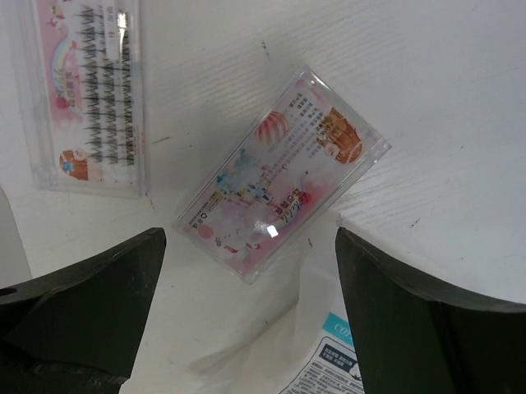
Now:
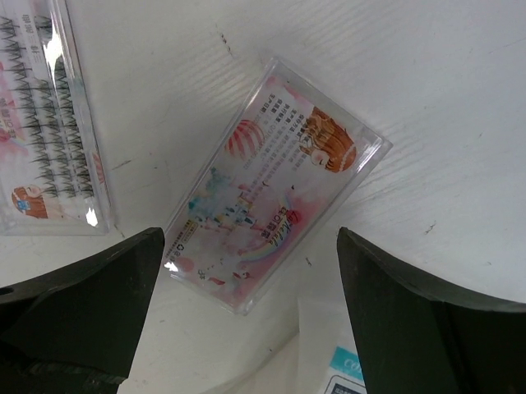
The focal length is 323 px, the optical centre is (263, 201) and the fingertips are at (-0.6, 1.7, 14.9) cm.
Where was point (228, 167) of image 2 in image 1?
[255, 149]
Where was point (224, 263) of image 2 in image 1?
[240, 233]
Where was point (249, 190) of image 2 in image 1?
[270, 171]
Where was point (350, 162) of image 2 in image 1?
[356, 156]
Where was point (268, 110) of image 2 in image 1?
[294, 106]
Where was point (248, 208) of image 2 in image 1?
[267, 186]
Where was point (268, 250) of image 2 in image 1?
[279, 225]
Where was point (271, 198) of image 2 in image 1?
[287, 180]
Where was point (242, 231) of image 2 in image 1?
[259, 206]
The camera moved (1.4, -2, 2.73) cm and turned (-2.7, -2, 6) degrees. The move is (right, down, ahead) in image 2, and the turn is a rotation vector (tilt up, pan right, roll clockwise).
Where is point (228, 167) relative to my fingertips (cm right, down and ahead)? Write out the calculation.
Match in image 1: (255, 149)
Lens distortion: small
Without the rotation = (255, 149) rotated by (2.7, 2, -6) degrees = (260, 134)
Disparity in y = 134 − 167 = -33 px
Pixels from centre = 134 − 201 = -67 px
Depth = (focal length × move down − pixels from centre × move ahead) / disparity = (323 × (-2) − (-67) × 2.73) / (-33) = (-646 − (-182.91)) / (-33) = -463.09 / (-33) = 14.0 cm
Right of the camera = (x − centre x) × depth / focal length = (228 − 263) × 14.0 / 323 = -1.5 cm
Down from the camera = (y − centre y) × depth / focal length = (167 − 201) × 14.0 / 323 = -1.5 cm
From the fingertips = (right, down, depth) − fingertips = (-1.5, -1.5, 14.0) − (-0.6, 1.7, 14.9) = (-0.9, -3.2, -0.9) cm
Is that point where the fingertips would close? no
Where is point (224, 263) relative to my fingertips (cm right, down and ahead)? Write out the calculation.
Match in image 1: (240, 233)
Lens distortion: small
Without the rotation = (240, 233) rotated by (2.7, 2, -6) degrees = (254, 219)
Disparity in y = 219 − 263 = -44 px
Pixels from centre = 219 − 201 = 18 px
Depth = (focal length × move down − pixels from centre × move ahead) / disparity = (323 × (-2) − 18 × 2.73) / (-44) = (-646 − 49.14) / (-44) = -695.14 / (-44) = 15.8 cm
Right of the camera = (x − centre x) × depth / focal length = (224 − 263) × 15.8 / 323 = -1.9 cm
Down from the camera = (y − centre y) × depth / focal length = (263 − 201) × 15.8 / 323 = 3.0 cm
From the fingertips = (right, down, depth) − fingertips = (-1.9, 3.0, 15.8) − (-0.6, 1.7, 14.9) = (-1.3, 1.3, 0.9) cm
Is that point where the fingertips would close? maybe
